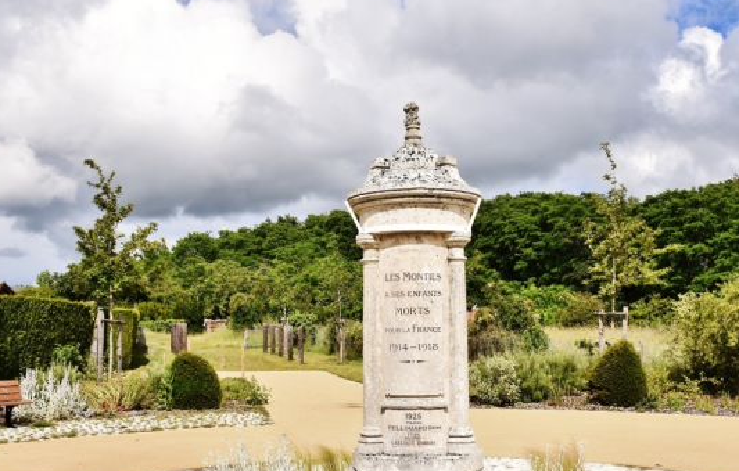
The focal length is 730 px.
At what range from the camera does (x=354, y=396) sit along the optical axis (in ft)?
58.6

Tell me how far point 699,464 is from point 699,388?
8.49 meters

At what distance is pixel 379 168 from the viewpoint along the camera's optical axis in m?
6.22

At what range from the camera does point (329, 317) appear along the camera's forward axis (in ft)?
110

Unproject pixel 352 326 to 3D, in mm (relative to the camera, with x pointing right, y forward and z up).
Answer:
(-684, 29847, -3717)

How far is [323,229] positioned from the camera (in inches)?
2323

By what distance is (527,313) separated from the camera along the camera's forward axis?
855 inches

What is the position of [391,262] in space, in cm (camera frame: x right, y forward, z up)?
(18, 595, -22)

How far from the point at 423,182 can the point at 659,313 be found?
30.7 meters

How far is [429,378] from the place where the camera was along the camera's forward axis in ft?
19.2

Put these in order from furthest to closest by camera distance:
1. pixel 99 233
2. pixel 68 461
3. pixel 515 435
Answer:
1. pixel 99 233
2. pixel 515 435
3. pixel 68 461

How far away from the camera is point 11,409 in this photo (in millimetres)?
12546

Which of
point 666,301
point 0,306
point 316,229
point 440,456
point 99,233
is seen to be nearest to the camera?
point 440,456

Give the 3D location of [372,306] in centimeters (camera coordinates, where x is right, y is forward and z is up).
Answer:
(2, 597, -58)

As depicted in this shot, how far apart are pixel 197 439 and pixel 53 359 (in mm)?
7079

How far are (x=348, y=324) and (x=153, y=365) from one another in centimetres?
1360

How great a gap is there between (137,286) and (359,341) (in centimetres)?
1206

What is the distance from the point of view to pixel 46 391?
13.7m

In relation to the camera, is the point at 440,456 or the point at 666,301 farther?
the point at 666,301

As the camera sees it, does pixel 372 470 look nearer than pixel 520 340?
Yes

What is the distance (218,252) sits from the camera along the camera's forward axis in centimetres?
6142

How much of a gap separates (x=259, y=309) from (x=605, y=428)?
2947 cm

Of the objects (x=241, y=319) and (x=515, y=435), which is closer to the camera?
(x=515, y=435)
